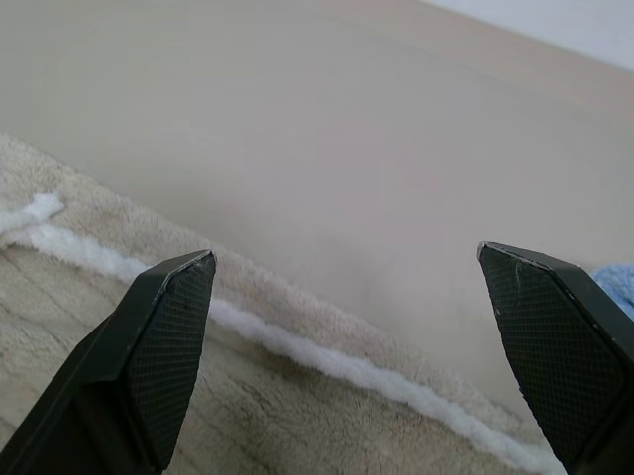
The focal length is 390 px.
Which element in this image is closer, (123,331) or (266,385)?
(123,331)

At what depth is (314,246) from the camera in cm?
17.2

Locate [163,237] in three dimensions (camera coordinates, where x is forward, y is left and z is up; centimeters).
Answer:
(15.8, 6.0, 0.0)

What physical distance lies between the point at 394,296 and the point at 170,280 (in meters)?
0.102

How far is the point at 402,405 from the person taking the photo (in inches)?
5.06

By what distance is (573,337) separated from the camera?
2.61 inches

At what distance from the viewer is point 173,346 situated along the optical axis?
7.4cm

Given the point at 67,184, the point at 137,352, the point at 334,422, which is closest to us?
the point at 137,352

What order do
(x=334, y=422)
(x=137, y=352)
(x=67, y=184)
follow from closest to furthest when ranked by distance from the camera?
1. (x=137, y=352)
2. (x=334, y=422)
3. (x=67, y=184)

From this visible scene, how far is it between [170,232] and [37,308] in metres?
0.053

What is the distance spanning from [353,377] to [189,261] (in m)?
0.074

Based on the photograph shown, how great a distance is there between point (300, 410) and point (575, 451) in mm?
78

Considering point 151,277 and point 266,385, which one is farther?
point 266,385

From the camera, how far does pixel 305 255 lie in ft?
0.548

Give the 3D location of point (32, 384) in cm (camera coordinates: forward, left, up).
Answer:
(11.8, 8.5, -4.5)

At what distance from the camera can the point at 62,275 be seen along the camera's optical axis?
0.142m

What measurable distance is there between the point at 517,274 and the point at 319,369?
74 mm

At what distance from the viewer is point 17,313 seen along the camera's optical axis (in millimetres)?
132

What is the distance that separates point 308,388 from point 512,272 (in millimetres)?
75

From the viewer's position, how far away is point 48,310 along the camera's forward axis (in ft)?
0.438

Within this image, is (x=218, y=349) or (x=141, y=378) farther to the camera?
(x=218, y=349)

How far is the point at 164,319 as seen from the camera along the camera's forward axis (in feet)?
0.231

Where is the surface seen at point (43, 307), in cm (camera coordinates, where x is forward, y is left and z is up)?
(13.4, 9.3, -2.5)
